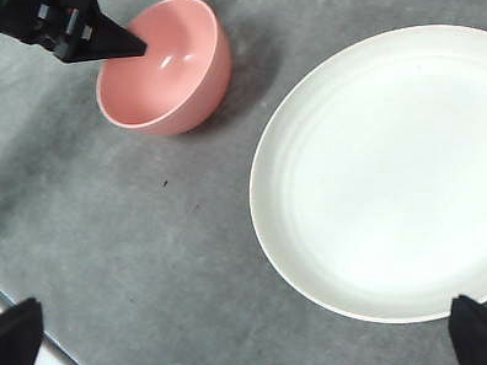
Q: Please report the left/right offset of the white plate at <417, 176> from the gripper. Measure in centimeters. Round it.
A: right 11 cm
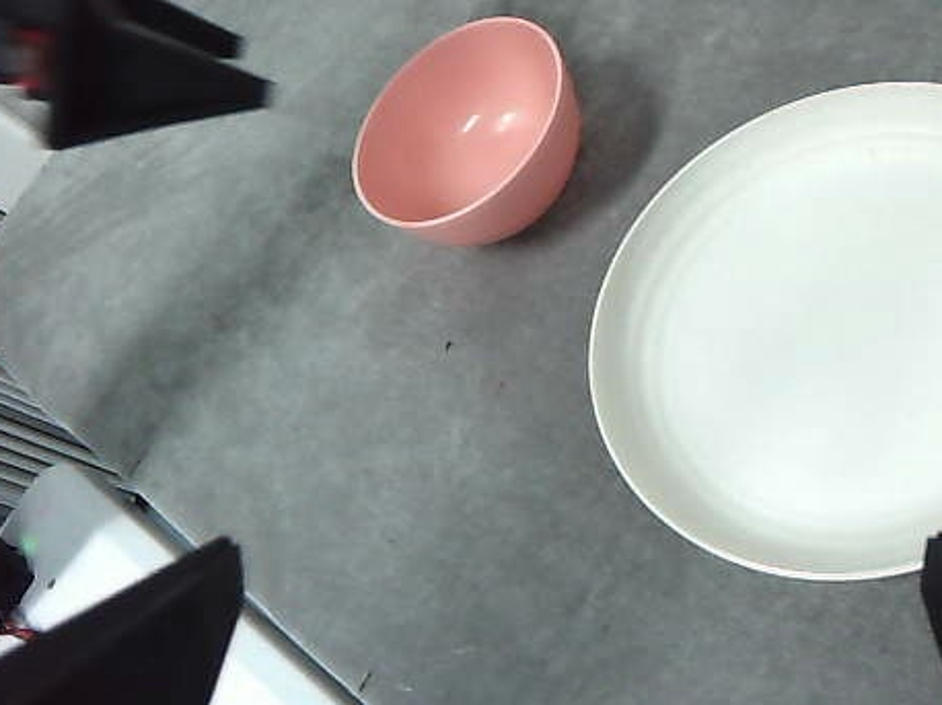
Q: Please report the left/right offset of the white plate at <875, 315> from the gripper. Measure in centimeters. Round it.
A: right 11 cm
